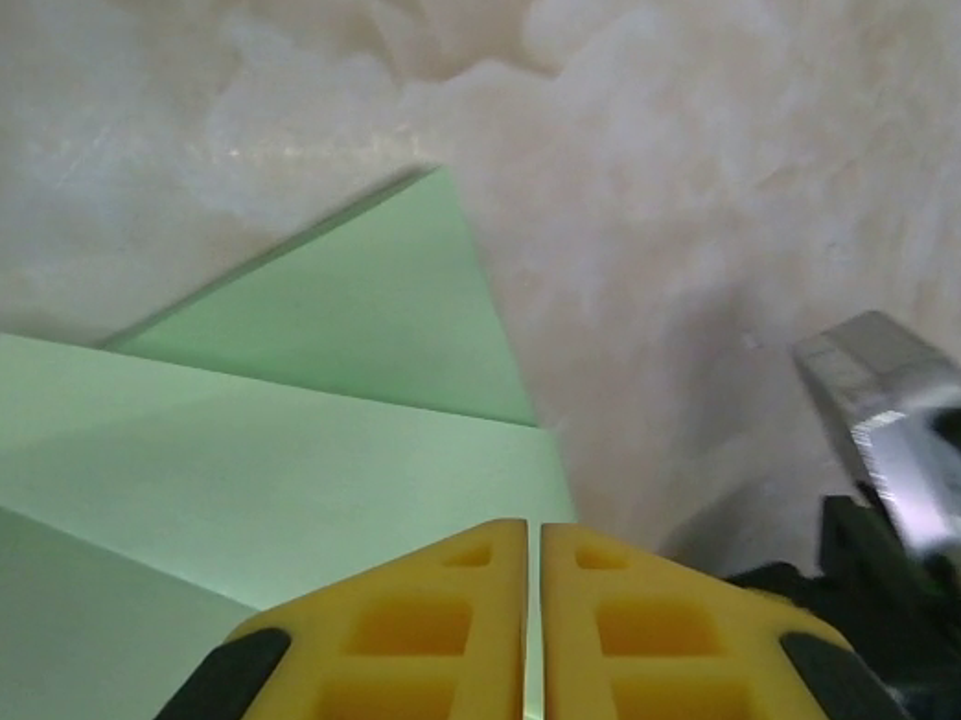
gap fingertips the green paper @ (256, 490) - 0.049 m.
